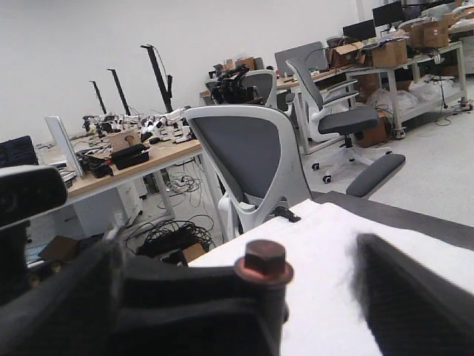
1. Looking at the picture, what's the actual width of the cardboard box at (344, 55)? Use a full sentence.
For the cardboard box at (344, 55), the width is 0.18 meters.
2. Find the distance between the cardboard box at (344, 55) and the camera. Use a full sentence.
From where the picture was taken, the cardboard box at (344, 55) is about 3.39 meters away.
